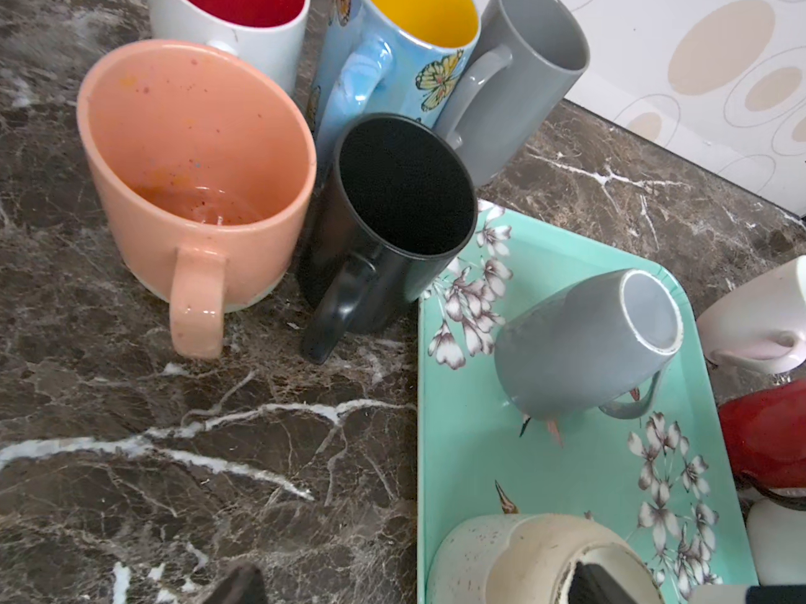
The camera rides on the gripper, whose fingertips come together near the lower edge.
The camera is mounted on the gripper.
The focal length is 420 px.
**Question:** Looking through the wrist camera, do I go up or down to face the orange mug located at <194, 133> head-on?
**Answer:** up

